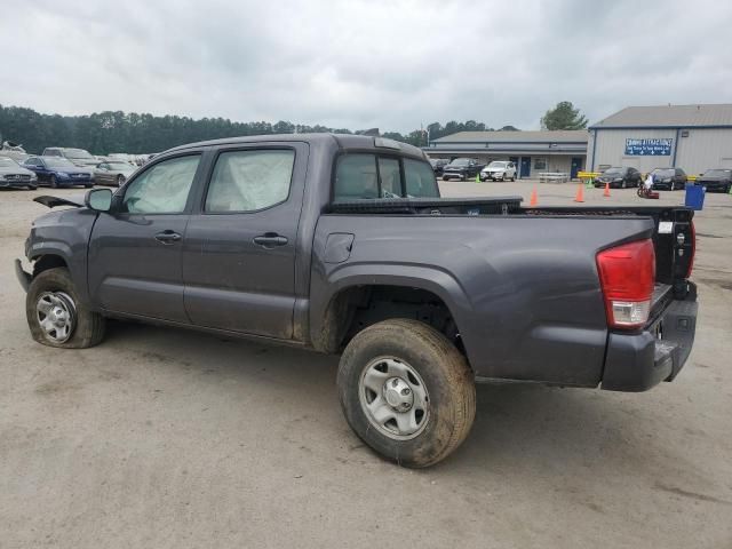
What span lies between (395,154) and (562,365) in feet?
7.23

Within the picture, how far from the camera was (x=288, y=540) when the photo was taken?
2.46 metres

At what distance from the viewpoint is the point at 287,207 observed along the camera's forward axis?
3.46 m

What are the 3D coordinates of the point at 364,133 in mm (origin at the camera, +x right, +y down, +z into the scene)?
(-13, -1072, 4242)

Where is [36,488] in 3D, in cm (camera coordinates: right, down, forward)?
(-166, 108, 281)

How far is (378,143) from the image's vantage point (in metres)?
3.99

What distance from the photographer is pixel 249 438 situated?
11.0 ft

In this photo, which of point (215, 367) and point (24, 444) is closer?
point (24, 444)

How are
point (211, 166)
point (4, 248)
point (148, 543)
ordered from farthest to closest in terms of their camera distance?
point (4, 248)
point (211, 166)
point (148, 543)

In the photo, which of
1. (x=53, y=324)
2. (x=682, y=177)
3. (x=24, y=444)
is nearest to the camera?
(x=24, y=444)

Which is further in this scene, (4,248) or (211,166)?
(4,248)

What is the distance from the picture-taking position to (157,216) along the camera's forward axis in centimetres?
410

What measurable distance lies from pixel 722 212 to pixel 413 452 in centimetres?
2123

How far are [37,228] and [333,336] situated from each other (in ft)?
10.2

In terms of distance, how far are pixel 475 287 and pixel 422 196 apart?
80.0 inches

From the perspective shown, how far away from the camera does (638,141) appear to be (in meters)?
52.8

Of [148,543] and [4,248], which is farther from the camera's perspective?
[4,248]

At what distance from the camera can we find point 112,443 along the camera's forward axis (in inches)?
129

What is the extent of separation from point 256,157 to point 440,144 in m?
69.4

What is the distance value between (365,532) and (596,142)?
58.2 meters

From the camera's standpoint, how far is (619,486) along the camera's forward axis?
9.62 ft

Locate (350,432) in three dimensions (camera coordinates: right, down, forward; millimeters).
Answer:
(-95, 979, 3455)

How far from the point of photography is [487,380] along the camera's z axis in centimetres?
285
